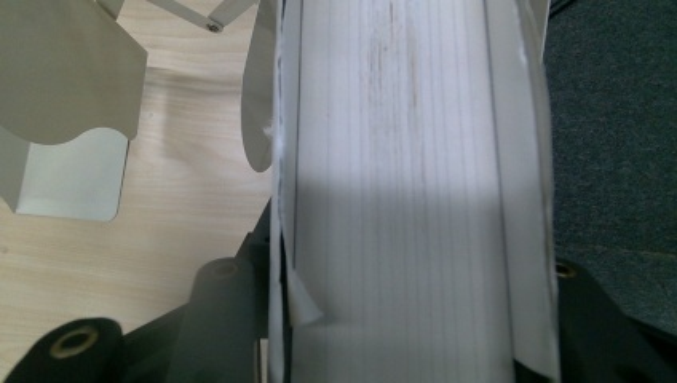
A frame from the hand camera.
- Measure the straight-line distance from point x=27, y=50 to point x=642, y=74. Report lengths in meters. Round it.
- 1.25 m.
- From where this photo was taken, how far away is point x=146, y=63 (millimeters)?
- 284 mm.
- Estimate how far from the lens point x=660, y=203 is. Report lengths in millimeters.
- 890 mm.
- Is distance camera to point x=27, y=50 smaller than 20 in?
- Yes.
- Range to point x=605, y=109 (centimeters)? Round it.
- 92 cm.
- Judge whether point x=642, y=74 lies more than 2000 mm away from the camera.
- No.
